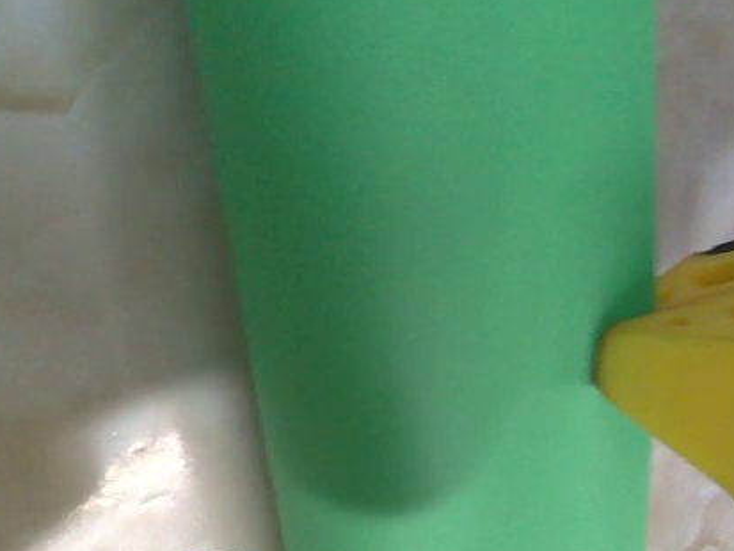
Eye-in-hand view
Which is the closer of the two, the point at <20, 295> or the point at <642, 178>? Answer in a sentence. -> Checking the point at <20, 295> against the point at <642, 178>, the one with less depth is the point at <20, 295>.
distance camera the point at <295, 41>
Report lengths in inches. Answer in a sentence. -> Measured from the camera, the point at <295, 41> is 3.6 inches away.
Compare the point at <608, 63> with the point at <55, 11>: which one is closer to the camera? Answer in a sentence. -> Of the point at <55, 11> and the point at <608, 63>, the one nearer the lens is the point at <55, 11>.
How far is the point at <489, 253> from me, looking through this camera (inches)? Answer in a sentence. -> Relative to the camera, the point at <489, 253> sits at a depth of 4.3 inches.
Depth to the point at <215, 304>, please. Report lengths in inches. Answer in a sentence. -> From the viewpoint of this photo, the point at <215, 304> is 4.4 inches away.
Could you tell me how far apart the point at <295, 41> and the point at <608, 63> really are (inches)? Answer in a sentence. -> The estimated distance from the point at <608, 63> to the point at <295, 41> is 2.2 inches.
